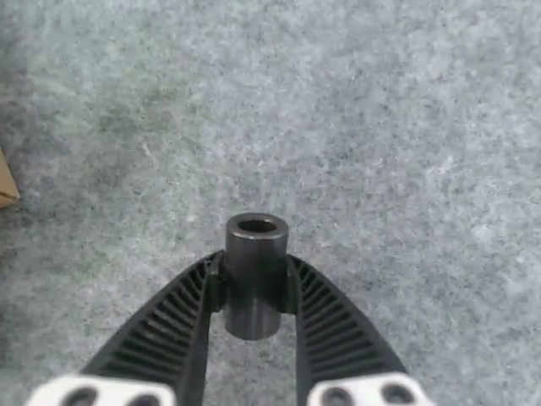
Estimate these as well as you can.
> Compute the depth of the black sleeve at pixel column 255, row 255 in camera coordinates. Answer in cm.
~11.4 centimeters
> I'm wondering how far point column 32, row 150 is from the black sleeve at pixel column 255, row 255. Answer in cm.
~10.9 centimeters
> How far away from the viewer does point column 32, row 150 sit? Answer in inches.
~6.2 inches
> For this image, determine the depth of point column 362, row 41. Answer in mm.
~169 millimeters
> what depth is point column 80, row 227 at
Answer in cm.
~15.4 centimeters
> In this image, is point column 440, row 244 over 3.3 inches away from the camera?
yes
